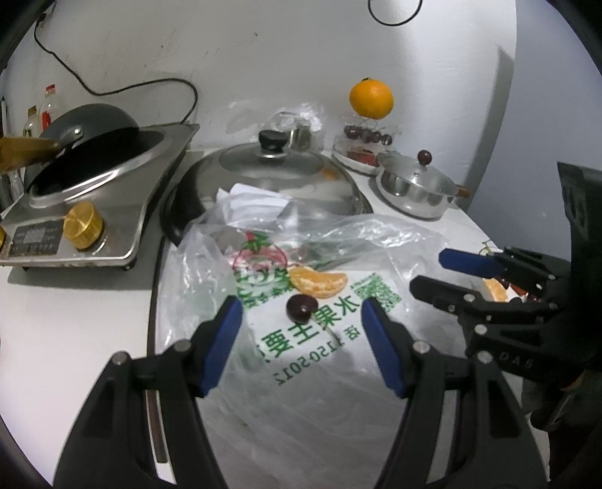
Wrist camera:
Prompt: Depth to the spot at pixel <290, 399>, please. In cm, please. Digits only.
Response: 14.4

Prompt: What is the depth value of the orange segment near <319, 282> in cm? Digits only.
Response: 21.4

Prompt: Range to the spot at pixel <342, 249> in cm? Digits only.
Response: 22.7

Prompt: depth of the spot at pixel <263, 54>
In cm, please. Digits only.
Response: 40.0

